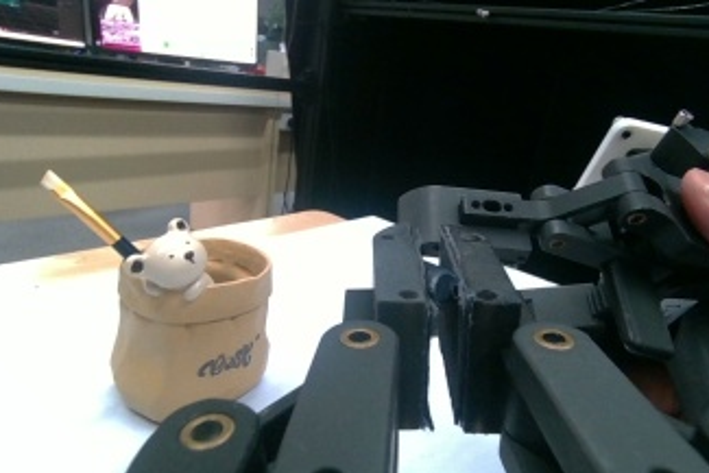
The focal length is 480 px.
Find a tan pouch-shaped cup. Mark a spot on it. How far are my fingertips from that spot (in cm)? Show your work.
Where the fingertips would meet: at (421, 270), depth ≈ 11.2 cm
Tan pouch-shaped cup: at (190, 345), depth ≈ 23.1 cm
Forward = object depth − fingertip depth = 23.1 − 11.2 = 11.9 cm
Right of the fingertips ≈ -10.2 cm
Down from the fingertips ≈ 3.9 cm
Straight-line distance = √(forward² + right² + down²) = √(11.9² + (-10.2)² + 3.9²) = 16.2 cm
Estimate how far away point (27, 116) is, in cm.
126.3
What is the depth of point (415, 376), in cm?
8.6
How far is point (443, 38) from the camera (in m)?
1.179
